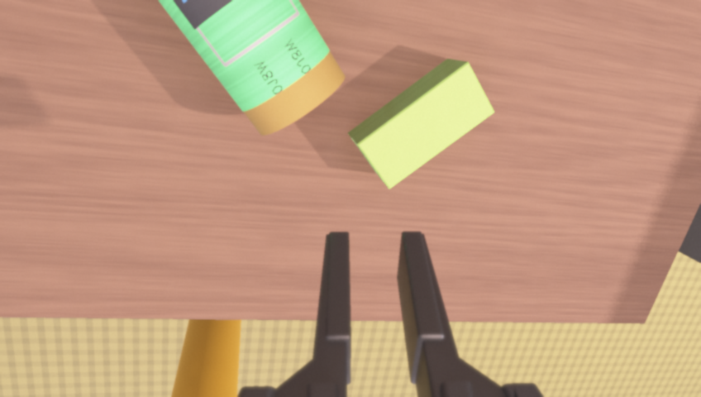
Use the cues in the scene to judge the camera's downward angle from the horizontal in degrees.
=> 66°
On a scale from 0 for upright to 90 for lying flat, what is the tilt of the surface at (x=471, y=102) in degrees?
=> 90°
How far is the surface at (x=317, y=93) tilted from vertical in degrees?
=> 70°
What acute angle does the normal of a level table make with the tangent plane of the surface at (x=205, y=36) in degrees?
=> 48°
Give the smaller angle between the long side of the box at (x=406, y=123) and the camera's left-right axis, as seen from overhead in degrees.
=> 35°
